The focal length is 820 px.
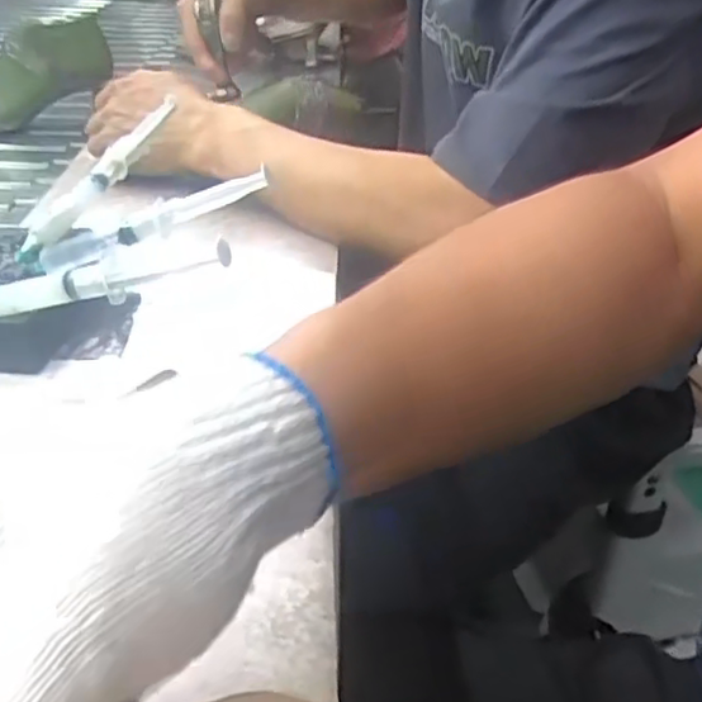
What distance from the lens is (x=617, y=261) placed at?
337 mm

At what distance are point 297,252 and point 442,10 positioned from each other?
268mm

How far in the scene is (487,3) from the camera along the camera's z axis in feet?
2.19

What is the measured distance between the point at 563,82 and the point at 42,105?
74.3cm

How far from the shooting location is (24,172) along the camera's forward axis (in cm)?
92.4

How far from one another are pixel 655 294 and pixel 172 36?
1.54m

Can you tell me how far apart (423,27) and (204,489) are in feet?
2.26

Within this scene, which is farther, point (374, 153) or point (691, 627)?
point (691, 627)

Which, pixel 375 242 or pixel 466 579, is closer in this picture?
pixel 375 242

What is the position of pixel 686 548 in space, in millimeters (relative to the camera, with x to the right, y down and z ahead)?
(414, 243, 1030)

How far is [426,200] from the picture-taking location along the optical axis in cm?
58.2

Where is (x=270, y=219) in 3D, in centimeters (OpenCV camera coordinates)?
(-6.2, -10.1, 62.7)

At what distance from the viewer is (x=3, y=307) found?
0.44m

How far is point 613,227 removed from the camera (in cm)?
33.4

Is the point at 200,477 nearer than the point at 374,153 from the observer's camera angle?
Yes

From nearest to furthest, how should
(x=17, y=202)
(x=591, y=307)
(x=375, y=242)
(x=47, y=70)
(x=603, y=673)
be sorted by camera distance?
(x=591, y=307) → (x=603, y=673) → (x=375, y=242) → (x=17, y=202) → (x=47, y=70)

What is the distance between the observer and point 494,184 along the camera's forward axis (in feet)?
1.87

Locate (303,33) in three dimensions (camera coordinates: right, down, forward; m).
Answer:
(-0.068, -0.450, 1.153)

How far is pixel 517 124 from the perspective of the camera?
56.2 cm

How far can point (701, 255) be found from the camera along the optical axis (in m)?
0.34

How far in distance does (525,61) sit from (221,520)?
471mm

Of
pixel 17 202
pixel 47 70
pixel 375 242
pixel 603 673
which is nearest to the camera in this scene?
pixel 603 673
